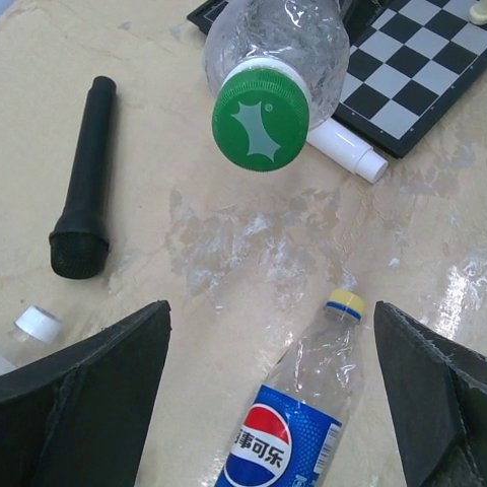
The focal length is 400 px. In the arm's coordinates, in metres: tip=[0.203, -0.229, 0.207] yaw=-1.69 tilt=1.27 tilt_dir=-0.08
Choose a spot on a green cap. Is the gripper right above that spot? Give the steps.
Green cap: pixel (260, 119)
Where the gripper would land: (298, 366)
Offset right in the picture ≈ 0.004 m
Offset up in the picture ≈ 0.043 m
Picture right, in the arm's axes = (cos(yaw), sin(yaw)) = (cos(-1.69), sin(-1.69)) = (-0.119, -0.993)
Picture up, in the arm's axes = (-sin(yaw), cos(yaw)) = (0.993, -0.119)
Move = offset right * picture right + offset up * picture up = 0.004 * (-0.119, -0.993) + 0.043 * (0.993, -0.119) = (0.042, -0.009) m
Target = tip + move = (0.203, -0.229) + (0.042, -0.009) = (0.245, -0.238) m
Length of the move = sqrt(0.042^2 + (-0.009)^2) = 0.043 m
Lined up (within 0.02 m)? 0.043 >= 0.02, so no
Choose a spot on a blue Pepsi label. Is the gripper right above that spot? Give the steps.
Blue Pepsi label: pixel (284, 443)
Where the gripper would land: (298, 366)
Offset right in the picture ≈ -0.009 m
Offset up in the picture ≈ -0.049 m
Picture right, in the arm's axes = (cos(yaw), sin(yaw)) = (cos(-1.69), sin(-1.69)) = (-0.119, -0.993)
Picture up, in the arm's axes = (-sin(yaw), cos(yaw)) = (0.993, -0.119)
Move = offset right * picture right + offset up * picture up = -0.009 * (-0.119, -0.993) + (-0.049) * (0.993, -0.119) = (-0.048, 0.015) m
Target = tip + move = (0.203, -0.229) + (-0.048, 0.015) = (0.155, -0.214) m
Length of the move = sqrt((-0.048)^2 + 0.015^2) = 0.050 m
Lined up (within 0.02 m)? 0.050 >= 0.02, so no
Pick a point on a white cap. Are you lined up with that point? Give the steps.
White cap: pixel (37, 322)
Where the gripper would land: (298, 366)
Offset right in the picture ≈ -0.202 m
Offset up in the picture ≈ 0.033 m
Picture right, in the arm's axes = (cos(yaw), sin(yaw)) = (cos(-1.69), sin(-1.69)) = (-0.119, -0.993)
Picture up, in the arm's axes = (-sin(yaw), cos(yaw)) = (0.993, -0.119)
Move = offset right * picture right + offset up * picture up = -0.202 * (-0.119, -0.993) + 0.033 * (0.993, -0.119) = (0.057, 0.197) m
Target = tip + move = (0.203, -0.229) + (0.057, 0.197) = (0.260, -0.032) m
Length of the move = sqrt(0.057^2 + 0.197^2) = 0.205 m
Lined up (within 0.02 m)? 0.205 >= 0.02, so no
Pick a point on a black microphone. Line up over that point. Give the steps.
Black microphone: pixel (79, 244)
Where the gripper would land: (298, 366)
Offset right in the picture ≈ -0.189 m
Offset up in the picture ≈ 0.103 m
Picture right, in the arm's axes = (cos(yaw), sin(yaw)) = (cos(-1.69), sin(-1.69)) = (-0.119, -0.993)
Picture up, in the arm's axes = (-sin(yaw), cos(yaw)) = (0.993, -0.119)
Move = offset right * picture right + offset up * picture up = -0.189 * (-0.119, -0.993) + 0.103 * (0.993, -0.119) = (0.125, 0.175) m
Target = tip + move = (0.203, -0.229) + (0.125, 0.175) = (0.328, -0.054) m
Length of the move = sqrt(0.125^2 + 0.175^2) = 0.215 m
Lined up before the move (within 0.02 m)? 0.215 >= 0.02, so no
